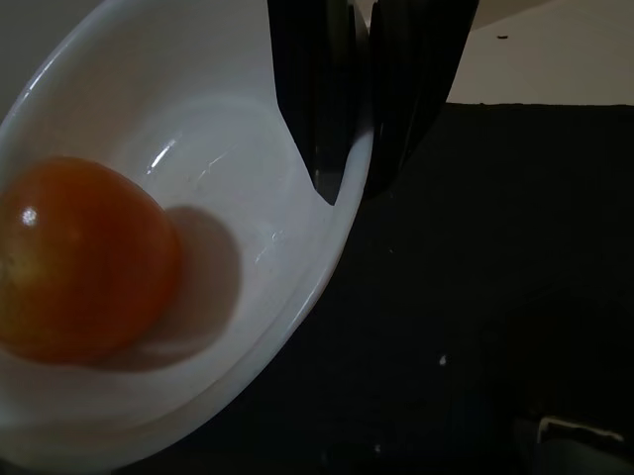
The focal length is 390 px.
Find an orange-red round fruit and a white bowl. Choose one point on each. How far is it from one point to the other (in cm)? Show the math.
Orange-red round fruit: at (91, 251), depth ≈ 10.9 cm
White bowl: at (157, 91), depth ≈ 16.3 cm
Offset across the image ≈ 6.6 cm
Depth offset = 16.3 − 10.9 = 5.4 cm
Straight-line distance = √(offset across the image² + depth offset²) = √(6.6² + 5.4²) = 8.5 cm
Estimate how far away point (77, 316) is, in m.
0.108
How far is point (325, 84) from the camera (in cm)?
6.7
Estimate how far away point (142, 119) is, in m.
0.166
